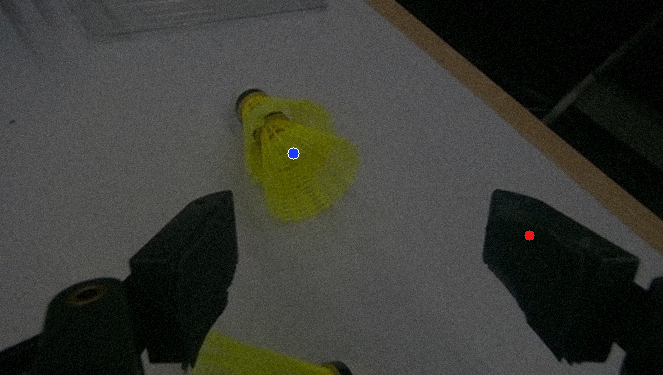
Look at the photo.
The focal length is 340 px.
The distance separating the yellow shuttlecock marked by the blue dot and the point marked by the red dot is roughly 16.2 centimeters.
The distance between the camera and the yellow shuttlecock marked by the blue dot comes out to 21.9 centimeters.
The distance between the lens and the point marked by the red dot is 7.7 centimeters.
